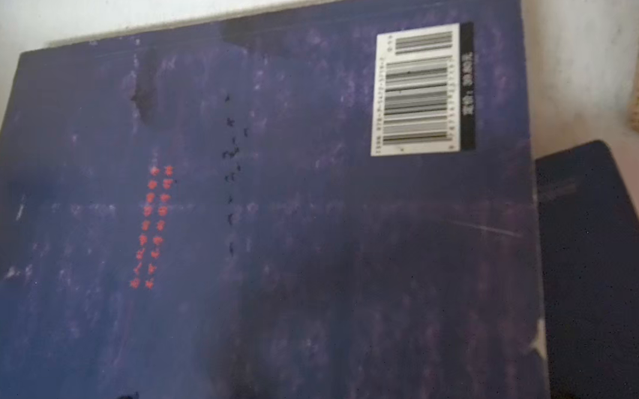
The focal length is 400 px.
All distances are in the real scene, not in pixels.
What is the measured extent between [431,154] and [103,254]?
11.4cm

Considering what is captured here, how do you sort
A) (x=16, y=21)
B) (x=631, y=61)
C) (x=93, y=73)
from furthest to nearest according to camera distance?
(x=16, y=21), (x=93, y=73), (x=631, y=61)

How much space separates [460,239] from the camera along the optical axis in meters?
0.101

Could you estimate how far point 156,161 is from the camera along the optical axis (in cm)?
14.1

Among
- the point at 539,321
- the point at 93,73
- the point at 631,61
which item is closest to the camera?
the point at 539,321

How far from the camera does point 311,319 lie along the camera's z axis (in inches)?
4.33

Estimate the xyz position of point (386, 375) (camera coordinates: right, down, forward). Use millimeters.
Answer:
(17, 41, 100)

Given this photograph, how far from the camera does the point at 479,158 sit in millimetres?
103

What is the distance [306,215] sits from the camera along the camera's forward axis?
0.383 feet

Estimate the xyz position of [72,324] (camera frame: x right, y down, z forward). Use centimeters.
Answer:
(-8.3, 3.9, 14.1)

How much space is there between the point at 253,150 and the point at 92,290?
7.2cm

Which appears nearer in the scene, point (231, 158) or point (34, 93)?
point (231, 158)

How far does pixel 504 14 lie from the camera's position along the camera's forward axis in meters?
0.108

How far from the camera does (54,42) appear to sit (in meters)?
0.197

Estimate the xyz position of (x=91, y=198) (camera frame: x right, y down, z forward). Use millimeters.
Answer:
(-82, -1, 149)

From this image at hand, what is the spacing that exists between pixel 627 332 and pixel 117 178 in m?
0.160

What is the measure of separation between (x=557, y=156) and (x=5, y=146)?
209 mm

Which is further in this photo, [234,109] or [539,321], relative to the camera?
[234,109]

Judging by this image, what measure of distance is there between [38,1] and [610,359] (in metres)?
0.271

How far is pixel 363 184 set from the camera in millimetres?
112

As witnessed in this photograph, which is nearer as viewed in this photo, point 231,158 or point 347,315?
point 347,315

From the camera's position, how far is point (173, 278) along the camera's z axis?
0.129 metres

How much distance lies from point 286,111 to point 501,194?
6.7 cm
